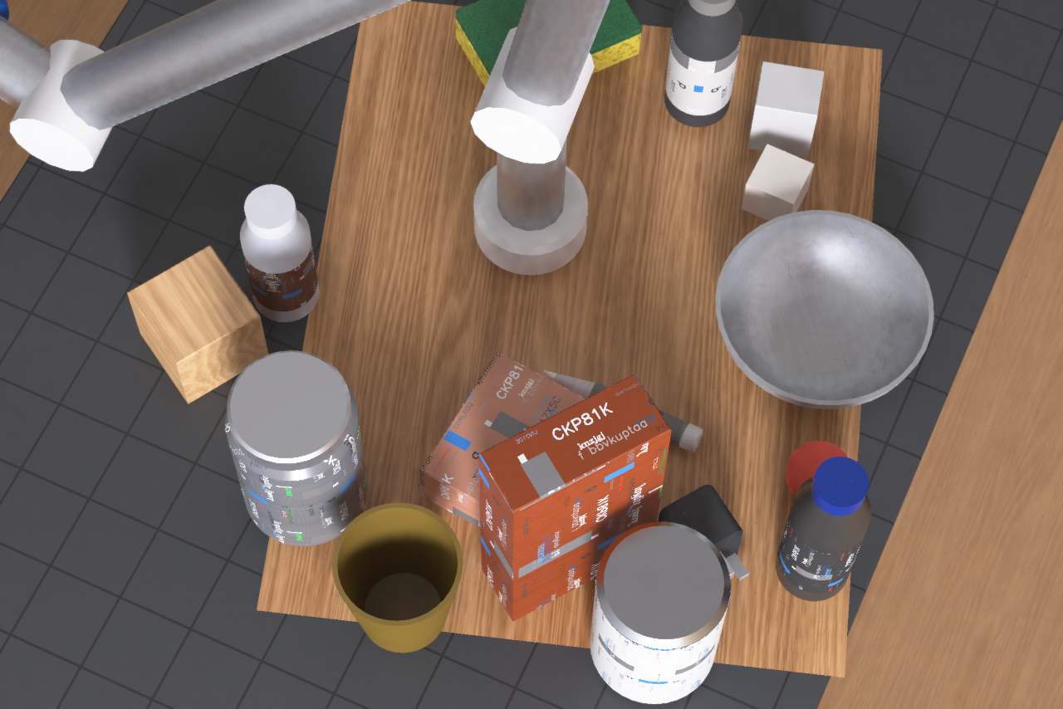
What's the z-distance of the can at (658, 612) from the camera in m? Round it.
Somewhere near 1.3m.
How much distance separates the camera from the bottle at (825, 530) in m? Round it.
The depth is 1.3m.
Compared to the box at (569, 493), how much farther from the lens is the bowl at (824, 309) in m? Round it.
Approximately 0.2m.
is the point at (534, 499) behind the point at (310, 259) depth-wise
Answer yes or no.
no
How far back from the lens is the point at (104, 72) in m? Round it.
Somewhere near 1.4m.
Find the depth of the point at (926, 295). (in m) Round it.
I'd say 1.4m.
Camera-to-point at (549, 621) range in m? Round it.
Its depth is about 1.4m.
